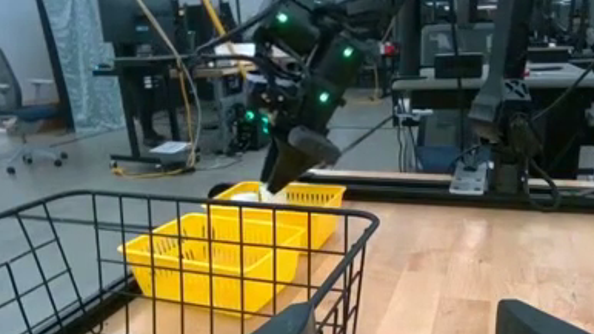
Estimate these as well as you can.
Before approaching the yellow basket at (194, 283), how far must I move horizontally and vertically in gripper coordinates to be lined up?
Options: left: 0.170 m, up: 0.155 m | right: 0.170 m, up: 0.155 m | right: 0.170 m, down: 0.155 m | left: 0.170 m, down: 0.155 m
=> left: 0.170 m, down: 0.155 m
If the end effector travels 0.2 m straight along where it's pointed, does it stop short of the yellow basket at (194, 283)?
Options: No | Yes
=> Yes
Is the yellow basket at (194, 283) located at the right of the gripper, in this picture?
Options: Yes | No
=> No
